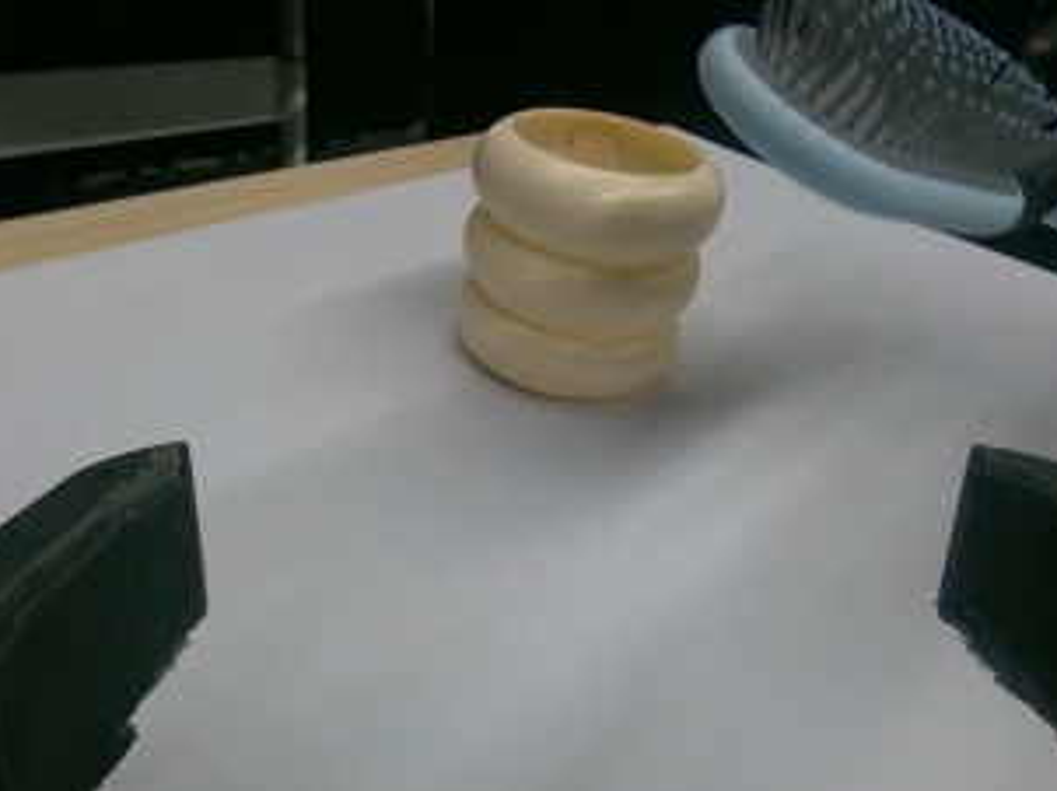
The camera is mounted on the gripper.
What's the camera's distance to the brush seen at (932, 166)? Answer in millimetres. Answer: 201 millimetres
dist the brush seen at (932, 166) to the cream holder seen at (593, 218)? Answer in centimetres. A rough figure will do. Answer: 11 centimetres
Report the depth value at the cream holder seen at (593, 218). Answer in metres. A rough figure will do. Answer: 0.27 metres
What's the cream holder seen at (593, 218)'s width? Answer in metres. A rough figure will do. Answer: 0.10 metres
